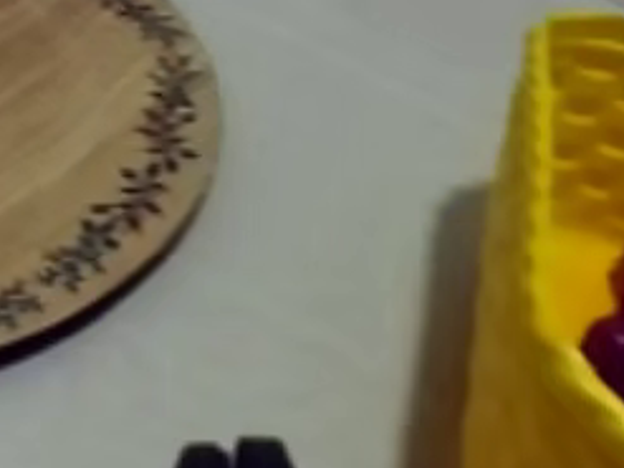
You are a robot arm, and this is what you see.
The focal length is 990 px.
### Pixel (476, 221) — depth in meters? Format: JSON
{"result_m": 0.422}

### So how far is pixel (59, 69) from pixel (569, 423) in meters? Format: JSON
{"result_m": 0.273}

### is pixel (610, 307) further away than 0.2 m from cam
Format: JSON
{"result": true}

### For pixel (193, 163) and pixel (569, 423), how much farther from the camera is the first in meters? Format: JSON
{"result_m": 0.145}

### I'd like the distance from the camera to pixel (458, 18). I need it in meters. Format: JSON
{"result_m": 0.540}

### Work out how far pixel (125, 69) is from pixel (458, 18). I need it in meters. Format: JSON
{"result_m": 0.211}

